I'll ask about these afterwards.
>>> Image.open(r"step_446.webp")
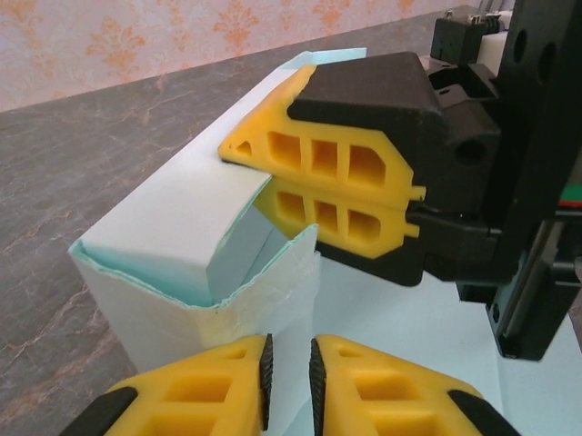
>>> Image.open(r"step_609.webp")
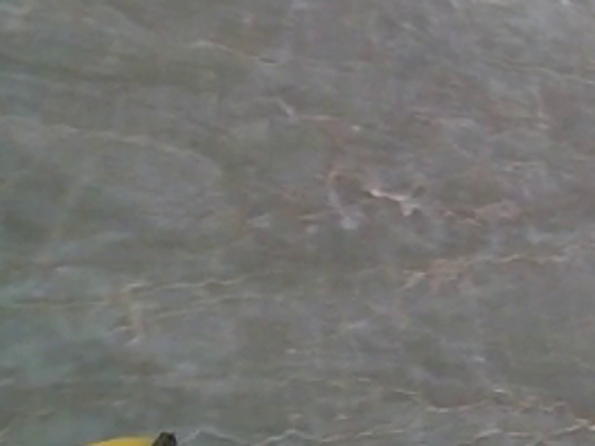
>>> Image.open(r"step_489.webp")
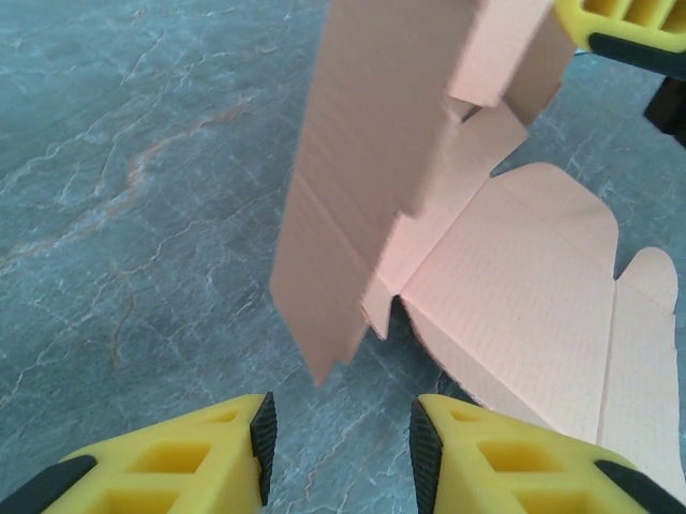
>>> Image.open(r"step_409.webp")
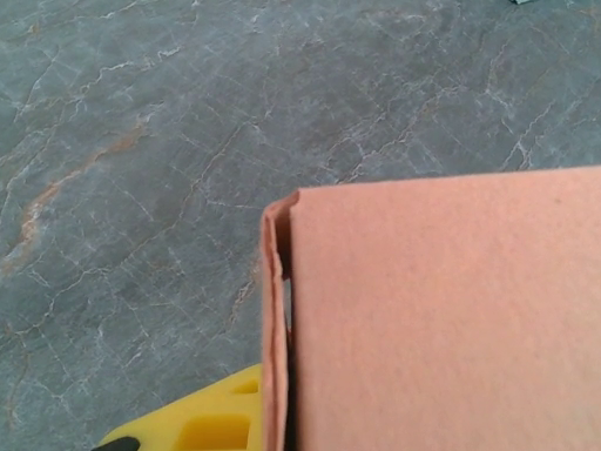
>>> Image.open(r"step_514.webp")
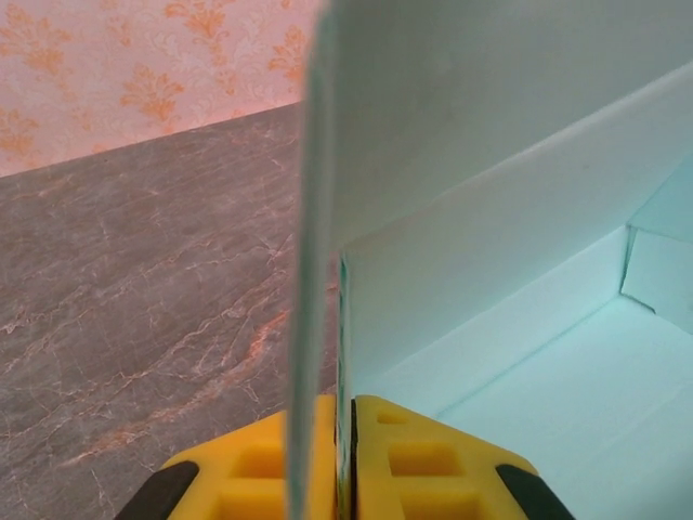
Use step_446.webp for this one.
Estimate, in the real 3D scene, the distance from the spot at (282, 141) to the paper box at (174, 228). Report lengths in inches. It's about 1.6 inches.
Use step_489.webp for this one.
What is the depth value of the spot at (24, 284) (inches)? It's roughly 6.2 inches from the lens.
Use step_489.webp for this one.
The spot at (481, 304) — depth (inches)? The camera is 8.6 inches from the spot at (481, 304).
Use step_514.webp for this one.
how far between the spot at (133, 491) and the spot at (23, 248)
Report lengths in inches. approx 9.2 inches
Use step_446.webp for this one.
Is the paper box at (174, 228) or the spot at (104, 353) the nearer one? Looks like the paper box at (174, 228).
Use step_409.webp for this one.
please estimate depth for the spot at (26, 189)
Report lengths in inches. Approximately 8.8 inches.
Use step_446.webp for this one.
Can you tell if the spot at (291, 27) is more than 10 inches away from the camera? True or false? true
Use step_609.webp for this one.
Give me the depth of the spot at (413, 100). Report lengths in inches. Roughly 14.9 inches from the viewpoint.
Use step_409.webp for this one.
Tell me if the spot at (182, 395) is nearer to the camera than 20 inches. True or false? true
